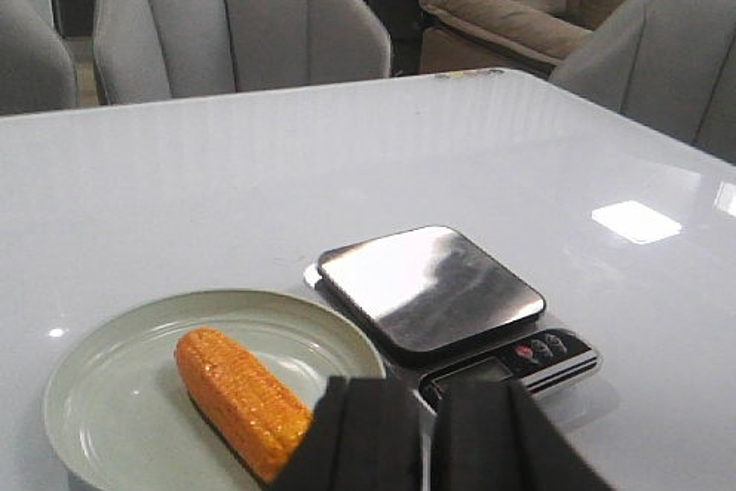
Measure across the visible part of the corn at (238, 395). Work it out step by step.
Physical size ~ 4.3 cm
Edge pixels: (212, 423), (265, 368)
Apparent size = sqrt((265 - 212)**2 + (423 - 368)**2) = 76 px
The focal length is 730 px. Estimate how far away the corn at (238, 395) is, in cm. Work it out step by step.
Distance from the camera = focal length * physical size / apparent size = 730 * 4.3 / 76 = 41.3 cm
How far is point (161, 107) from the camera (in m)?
0.88
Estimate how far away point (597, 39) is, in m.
1.20
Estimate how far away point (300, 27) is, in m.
1.24
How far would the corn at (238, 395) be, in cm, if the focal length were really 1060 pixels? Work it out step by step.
Distance from the camera = focal length * physical size / apparent size = 1060 * 4.3 / 76 = 60.0 cm
